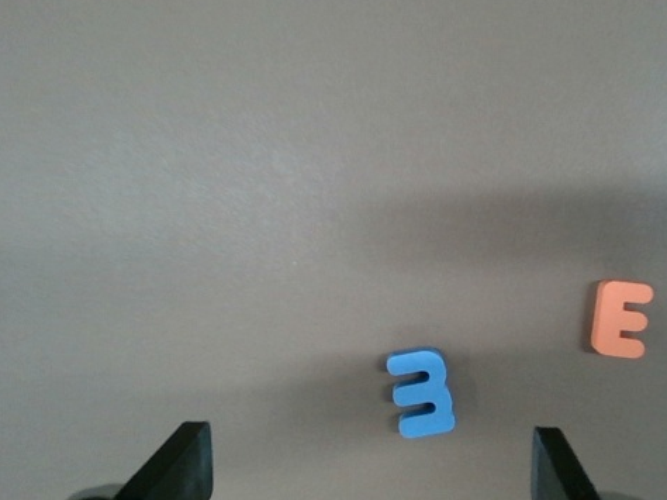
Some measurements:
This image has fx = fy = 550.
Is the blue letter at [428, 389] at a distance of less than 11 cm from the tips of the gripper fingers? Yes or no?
Yes.
